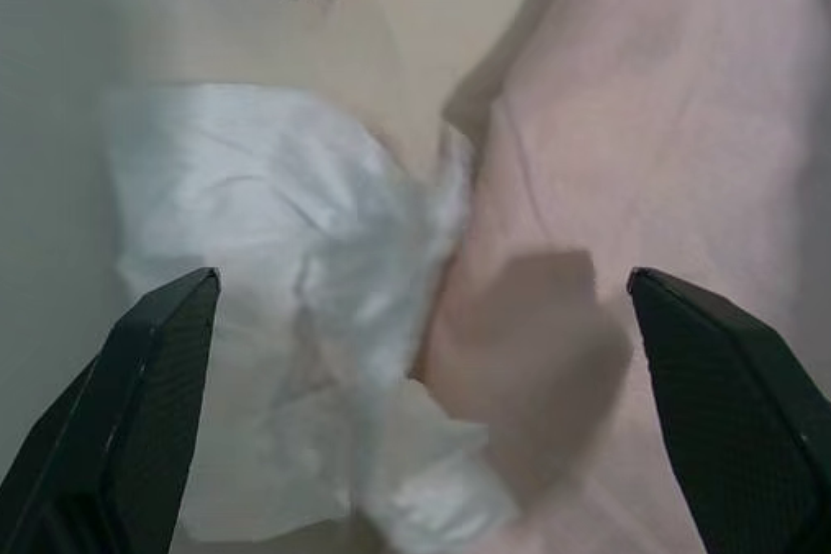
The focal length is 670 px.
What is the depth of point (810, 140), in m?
0.13
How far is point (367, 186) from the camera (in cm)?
11.9
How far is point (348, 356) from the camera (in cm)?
11.0
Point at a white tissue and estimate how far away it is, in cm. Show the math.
Location: (256, 184)
Opposite edges: (278, 88), (333, 517)
Apparent size = √((333 - 278)² + (517 - 88)²) = 433 px
Real size ≈ 7.3 cm
Depth = focal length × real size / apparent size = 670 × 7.3 / 433 = 11.3 cm
